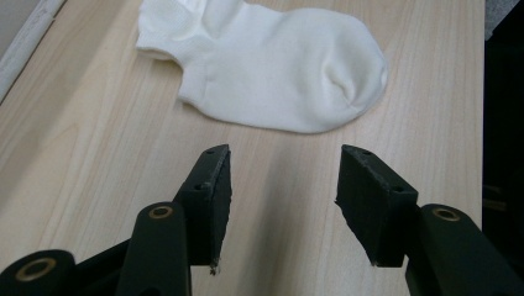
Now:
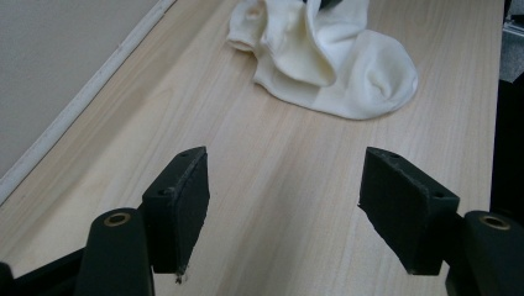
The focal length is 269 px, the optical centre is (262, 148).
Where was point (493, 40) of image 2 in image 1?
[475, 0]
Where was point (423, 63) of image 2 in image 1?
[392, 44]
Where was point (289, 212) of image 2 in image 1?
[241, 270]
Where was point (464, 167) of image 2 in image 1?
[449, 176]
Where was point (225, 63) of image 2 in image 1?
[142, 79]
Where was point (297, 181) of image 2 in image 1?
[247, 228]
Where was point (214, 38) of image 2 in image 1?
[125, 46]
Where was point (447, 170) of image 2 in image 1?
[430, 184]
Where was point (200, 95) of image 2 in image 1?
[114, 129]
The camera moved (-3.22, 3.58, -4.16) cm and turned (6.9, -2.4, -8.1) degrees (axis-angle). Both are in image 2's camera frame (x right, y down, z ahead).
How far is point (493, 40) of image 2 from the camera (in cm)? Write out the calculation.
In image 1: (475, 0)
Lens distortion: small
With the camera's turn undone = (475, 0) rotated by (-6.9, 2.4, 8.1) degrees = (499, 66)
Disparity in y = 66 - 40 = 26 px
Pixels from centre = 66 - 148 = -82 px
Depth = (focal length * move down - pixels from centre * move ahead) / disparity = (269 * 3.58 - (-82) * (-4.16)) / 26 = (963.02 - 341.12) / 26 = 621.9 / 26 = 23.9 cm
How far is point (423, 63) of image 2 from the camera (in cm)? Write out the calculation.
In image 1: (392, 44)
Lens distortion: small
With the camera's turn undone = (392, 44) rotated by (-6.9, 2.4, 8.1) degrees = (412, 97)
Disparity in y = 97 - 63 = 34 px
Pixels from centre = 97 - 148 = -51 px
Depth = (focal length * move down - pixels from centre * move ahead) / disparity = (269 * 3.58 - (-51) * (-4.16)) / 34 = (963.02 - 212.16) / 34 = 750.86 / 34 = 22.1 cm
